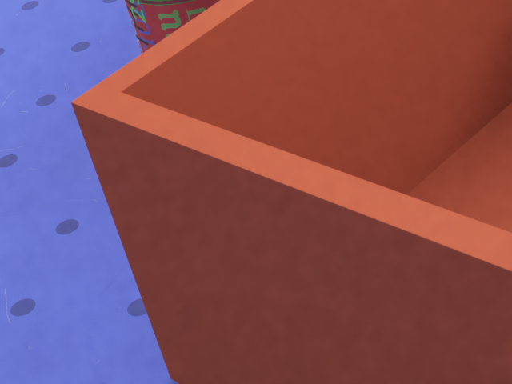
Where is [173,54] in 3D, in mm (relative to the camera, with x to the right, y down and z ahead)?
(-26, -44, 417)

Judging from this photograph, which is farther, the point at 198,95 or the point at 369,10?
the point at 369,10

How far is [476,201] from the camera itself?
0.513 metres

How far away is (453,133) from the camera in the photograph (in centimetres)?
53.8

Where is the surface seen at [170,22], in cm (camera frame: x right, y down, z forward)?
(-3.8, -7.4, 57.9)

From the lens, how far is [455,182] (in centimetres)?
52.6

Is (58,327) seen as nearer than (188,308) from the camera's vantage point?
No

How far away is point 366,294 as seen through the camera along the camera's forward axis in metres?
0.348

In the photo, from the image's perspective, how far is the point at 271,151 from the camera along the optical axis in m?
0.360

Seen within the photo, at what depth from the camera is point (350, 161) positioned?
1.624 feet

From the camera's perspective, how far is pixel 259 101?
1.477ft

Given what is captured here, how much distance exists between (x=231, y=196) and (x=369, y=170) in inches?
5.70

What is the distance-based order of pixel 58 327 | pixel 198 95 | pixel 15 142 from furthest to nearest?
pixel 15 142 > pixel 58 327 > pixel 198 95

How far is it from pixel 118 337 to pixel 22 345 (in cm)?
4.0

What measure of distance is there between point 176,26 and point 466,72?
0.431ft

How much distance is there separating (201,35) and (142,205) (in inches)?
2.29

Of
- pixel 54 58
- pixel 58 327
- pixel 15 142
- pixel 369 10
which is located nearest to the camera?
pixel 369 10

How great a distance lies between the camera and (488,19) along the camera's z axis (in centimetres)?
53.3

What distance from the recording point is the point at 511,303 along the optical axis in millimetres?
306

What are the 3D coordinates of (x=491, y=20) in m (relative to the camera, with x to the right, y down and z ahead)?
(0.096, -0.070, 0.534)

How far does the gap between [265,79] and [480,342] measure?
0.510 feet

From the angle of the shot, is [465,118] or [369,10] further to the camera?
[465,118]

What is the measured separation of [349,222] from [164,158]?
0.073 metres
